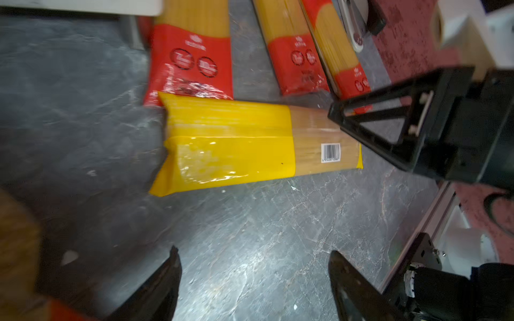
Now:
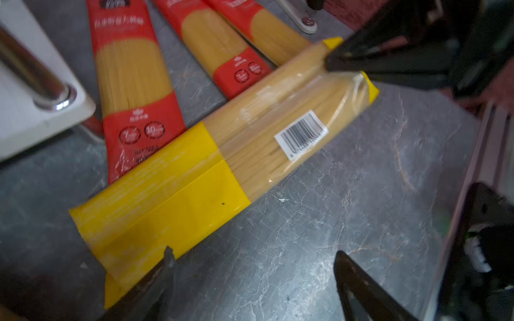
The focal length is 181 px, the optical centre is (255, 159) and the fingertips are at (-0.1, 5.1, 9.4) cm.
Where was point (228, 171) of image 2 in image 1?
[292, 146]
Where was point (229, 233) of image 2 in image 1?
[243, 198]
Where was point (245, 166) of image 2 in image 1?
[301, 150]
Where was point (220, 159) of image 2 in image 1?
[290, 135]
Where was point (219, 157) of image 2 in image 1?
[290, 133]
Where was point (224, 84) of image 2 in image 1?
[279, 57]
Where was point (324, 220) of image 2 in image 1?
[320, 219]
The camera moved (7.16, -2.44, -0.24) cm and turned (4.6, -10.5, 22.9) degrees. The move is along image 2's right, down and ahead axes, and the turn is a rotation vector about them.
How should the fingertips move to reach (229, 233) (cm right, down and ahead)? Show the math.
In image 1: (243, 198)
Lens distortion: small
Corrected for the turn = (243, 198) rotated by (-4.6, 10.5, -22.9) degrees = (295, 209)
Disparity in x = 295 - 229 = 66 px
Pixels from centre = 295 - 255 = 40 px
Depth = (focal length × move right - pixels from centre × move ahead) / disparity = (181 × 7.16 - 40 × (-0.24)) / 66 = (1295.96 - (-9.6)) / 66 = 1305.56 / 66 = 19.8 cm
Right of the camera ≈ -2.8 cm
Down from the camera ≈ 7.6 cm
Offset = (right, down, depth) - fingertips = (-2.8, 7.6, 19.8) - (-0.1, 5.1, 9.4) = (-2.7, 2.5, 10.4) cm
Between the fingers? no
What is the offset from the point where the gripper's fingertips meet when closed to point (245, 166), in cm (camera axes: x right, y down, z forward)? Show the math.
In image 1: (301, 150)
Lens distortion: small
Corrected for the turn = (301, 150) rotated by (-4.6, 10.5, -22.9) degrees = (332, 139)
Disparity in x = 332 - 245 = 87 px
Pixels from centre = 332 - 255 = 77 px
Depth = (focal length × move right - pixels from centre × move ahead) / disparity = (181 × 7.16 - 77 × (-0.24)) / 87 = (1295.96 - (-18.48)) / 87 = 1314.44 / 87 = 15.1 cm
Right of the camera = (x - centre x) × depth / focal length = (245 - 255) × 15.1 / 181 = -0.8 cm
Down from the camera = (y - centre y) × depth / focal length = (166 - 159) × 15.1 / 181 = 0.6 cm
Offset = (right, down, depth) - fingertips = (-0.8, 0.6, 15.1) - (-0.1, 5.1, 9.4) = (-0.7, -4.5, 5.7) cm
Between the fingers? no
